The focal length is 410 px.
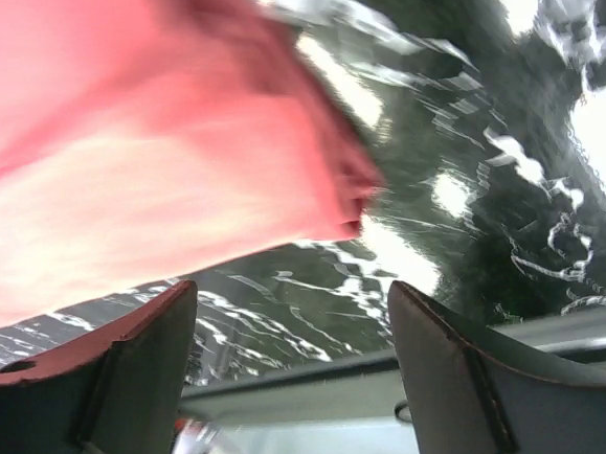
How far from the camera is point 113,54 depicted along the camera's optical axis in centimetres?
14.4

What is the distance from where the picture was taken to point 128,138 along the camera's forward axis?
17.3 cm

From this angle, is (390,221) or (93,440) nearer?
(93,440)

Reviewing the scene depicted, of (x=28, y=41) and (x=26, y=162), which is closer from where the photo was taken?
(x=28, y=41)

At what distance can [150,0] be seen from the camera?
0.422 feet

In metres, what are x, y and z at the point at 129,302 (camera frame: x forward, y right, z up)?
(0.341, -0.147, -0.064)

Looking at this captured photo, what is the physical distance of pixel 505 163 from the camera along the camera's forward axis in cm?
16.6

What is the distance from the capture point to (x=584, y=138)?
0.151 m

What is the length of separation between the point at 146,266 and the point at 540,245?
229 millimetres

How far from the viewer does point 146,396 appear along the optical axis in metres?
0.098

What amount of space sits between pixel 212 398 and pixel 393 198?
0.464 metres

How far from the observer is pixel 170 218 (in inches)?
8.70

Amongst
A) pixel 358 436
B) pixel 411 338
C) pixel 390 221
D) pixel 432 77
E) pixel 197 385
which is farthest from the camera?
pixel 358 436

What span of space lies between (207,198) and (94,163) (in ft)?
0.183

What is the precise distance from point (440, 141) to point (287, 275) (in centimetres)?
13.5

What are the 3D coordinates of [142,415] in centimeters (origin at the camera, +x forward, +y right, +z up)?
(9.6, -3.8, -4.5)

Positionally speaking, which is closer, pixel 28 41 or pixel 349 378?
pixel 28 41

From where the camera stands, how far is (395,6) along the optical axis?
5.00 inches

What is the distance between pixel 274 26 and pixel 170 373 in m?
0.114

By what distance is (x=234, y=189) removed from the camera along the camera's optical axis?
0.194 metres

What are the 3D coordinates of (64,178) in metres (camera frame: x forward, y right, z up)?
(0.208, -0.123, 0.025)

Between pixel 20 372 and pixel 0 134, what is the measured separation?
0.566ft

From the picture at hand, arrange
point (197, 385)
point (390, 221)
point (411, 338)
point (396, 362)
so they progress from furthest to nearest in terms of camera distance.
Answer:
point (197, 385) → point (396, 362) → point (390, 221) → point (411, 338)
